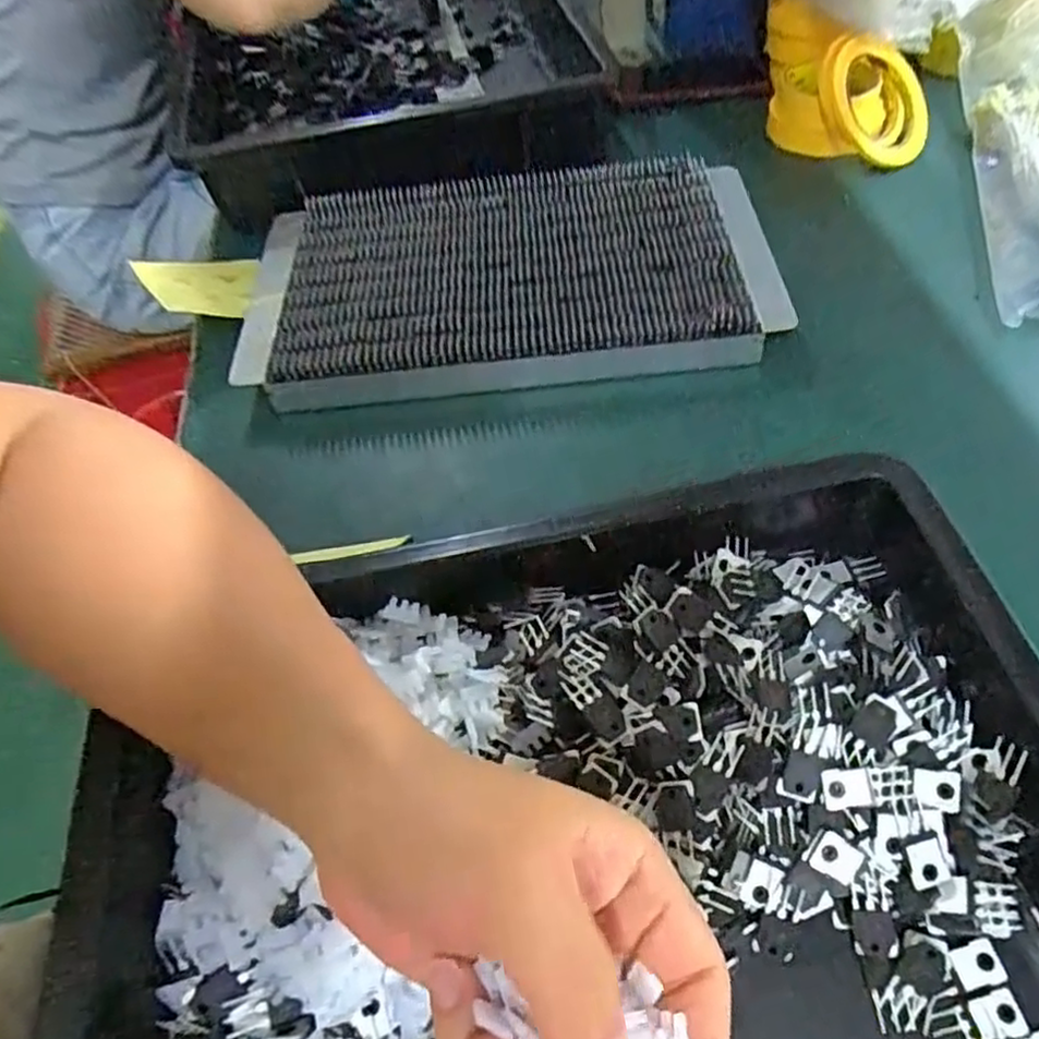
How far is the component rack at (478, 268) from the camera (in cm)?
54.7
